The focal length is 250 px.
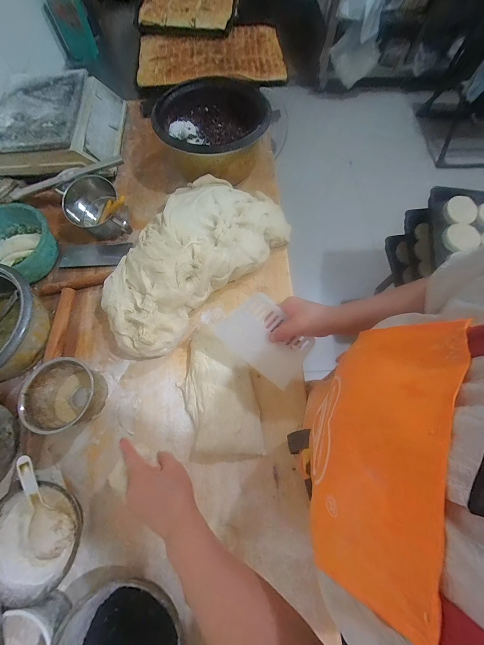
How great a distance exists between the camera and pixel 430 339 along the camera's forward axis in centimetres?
23.4

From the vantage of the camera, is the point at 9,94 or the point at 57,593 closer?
the point at 57,593

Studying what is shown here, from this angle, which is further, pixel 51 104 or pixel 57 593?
pixel 51 104

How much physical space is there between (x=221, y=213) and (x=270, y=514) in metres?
0.634

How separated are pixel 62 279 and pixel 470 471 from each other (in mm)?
787

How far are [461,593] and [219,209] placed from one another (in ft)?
2.109

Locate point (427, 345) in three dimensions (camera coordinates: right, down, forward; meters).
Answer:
(0.174, 0.022, 0.233)

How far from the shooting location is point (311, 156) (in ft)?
4.955

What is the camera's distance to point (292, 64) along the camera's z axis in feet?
5.452

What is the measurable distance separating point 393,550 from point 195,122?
938 millimetres

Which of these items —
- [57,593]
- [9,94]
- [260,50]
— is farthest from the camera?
[260,50]

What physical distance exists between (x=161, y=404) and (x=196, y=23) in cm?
128.3

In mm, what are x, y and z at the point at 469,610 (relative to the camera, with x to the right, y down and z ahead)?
(129, 163, 141)

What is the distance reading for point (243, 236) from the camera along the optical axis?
0.596 m

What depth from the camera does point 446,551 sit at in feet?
0.511

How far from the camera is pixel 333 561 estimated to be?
22.5 centimetres

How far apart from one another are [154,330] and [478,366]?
48.2 centimetres

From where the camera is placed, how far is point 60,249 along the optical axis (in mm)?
673

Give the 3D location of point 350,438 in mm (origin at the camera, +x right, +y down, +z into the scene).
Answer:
(108, 116, 248)

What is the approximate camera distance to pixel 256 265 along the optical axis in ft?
2.072

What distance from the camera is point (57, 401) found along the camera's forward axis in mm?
527

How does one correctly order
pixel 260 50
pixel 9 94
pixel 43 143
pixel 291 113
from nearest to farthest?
pixel 43 143 < pixel 9 94 < pixel 260 50 < pixel 291 113

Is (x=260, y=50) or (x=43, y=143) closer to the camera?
(x=43, y=143)
